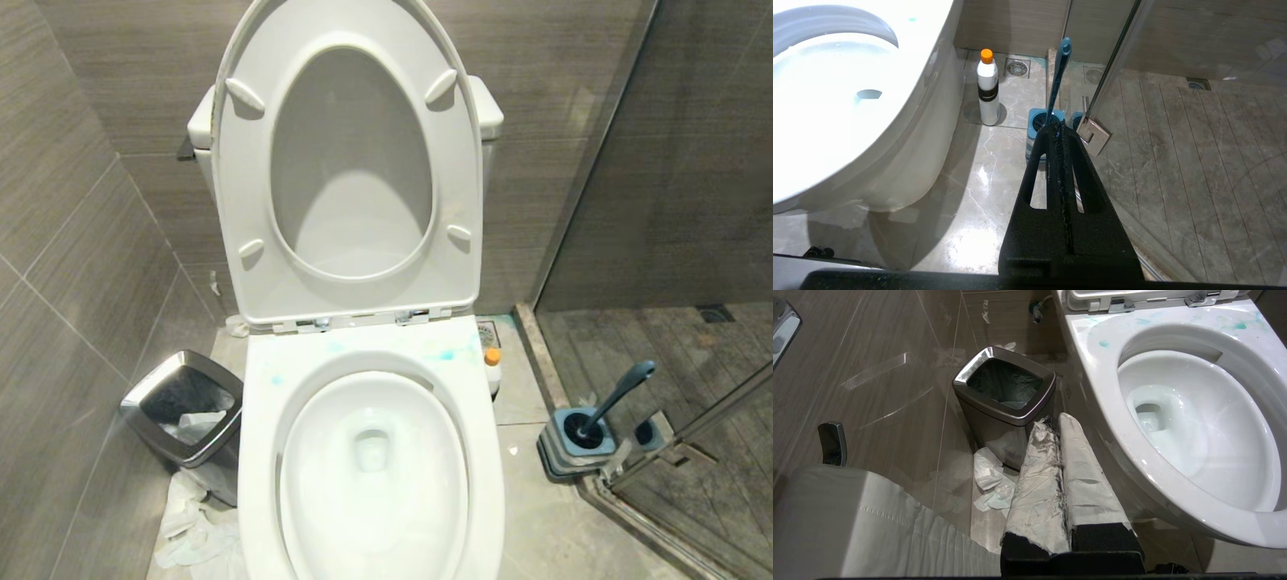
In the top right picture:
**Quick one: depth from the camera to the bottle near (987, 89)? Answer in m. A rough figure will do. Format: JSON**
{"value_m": 0.76}

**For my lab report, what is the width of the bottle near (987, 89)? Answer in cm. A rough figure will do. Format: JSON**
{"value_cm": 6}

